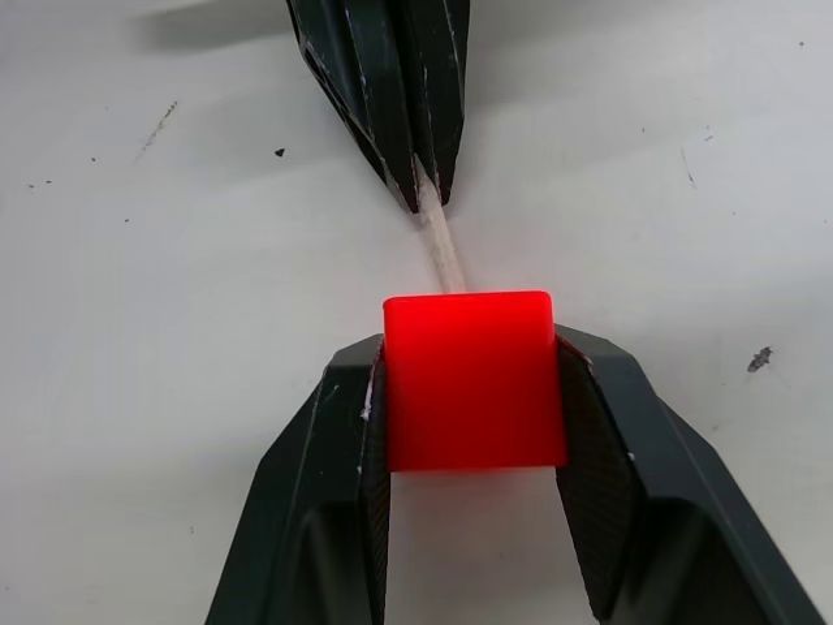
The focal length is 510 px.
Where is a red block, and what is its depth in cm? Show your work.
Location: (470, 357)
Edge pixels: (471, 295), (477, 469)
Apparent size = √((477 - 471)² + (469 - 295)²) = 174 px
Real size ≈ 2.8 cm
Distance = focal length × real size / apparent size = 510 × 2.8 / 174 = 8.2 cm
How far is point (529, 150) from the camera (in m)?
0.118
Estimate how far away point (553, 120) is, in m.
0.120
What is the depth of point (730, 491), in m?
0.060
